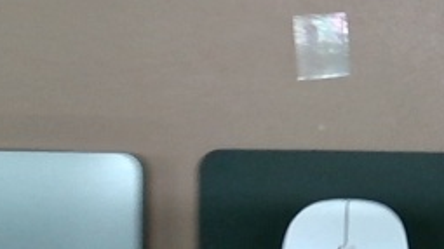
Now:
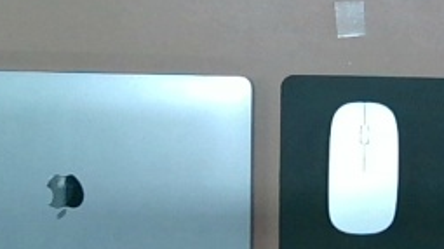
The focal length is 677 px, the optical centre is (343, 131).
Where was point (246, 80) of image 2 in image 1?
[133, 161]
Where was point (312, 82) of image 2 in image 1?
[254, 163]
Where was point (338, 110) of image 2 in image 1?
[299, 216]
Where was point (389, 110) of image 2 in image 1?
[393, 216]
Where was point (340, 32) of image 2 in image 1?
[304, 70]
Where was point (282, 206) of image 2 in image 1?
out of view
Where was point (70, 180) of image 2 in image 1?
out of view
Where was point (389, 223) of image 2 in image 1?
out of view
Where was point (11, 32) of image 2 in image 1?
out of view
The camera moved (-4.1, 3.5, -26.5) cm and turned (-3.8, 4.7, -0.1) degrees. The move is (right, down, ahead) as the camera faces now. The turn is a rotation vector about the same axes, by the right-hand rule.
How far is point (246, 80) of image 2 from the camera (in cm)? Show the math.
Same point in image 1: (133, 161)
Lens distortion: small
Without the rotation = (133, 161) rotated by (3.8, -4.7, 0.1) degrees = (71, 116)
Parallax in x = 71 − 246 = -175 px
Pixels from centre = 71 − 343 = -272 px
Depth = (focal length × move right − pixels from centre × move ahead) / parallax = (677 × (-4.1) − (-272) × (-26.5)) / (-175) = (-2775.7 − 7208) / (-175) = -9983.7 / (-175) = 57.0 cm
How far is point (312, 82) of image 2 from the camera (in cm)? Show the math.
Same point in image 1: (254, 163)
Lens distortion: small
Without the rotation = (254, 163) rotated by (3.8, -4.7, 0.1) degrees = (197, 118)
Parallax in x = 197 − 312 = -115 px
Pixels from centre = 197 − 343 = -146 px
Depth = (focal length × move right − pixels from centre × move ahead) / parallax = (677 × (-4.1) − (-146) × (-26.5)) / (-115) = (-2775.7 − 3869) / (-115) = -6644.7 / (-115) = 57.8 cm
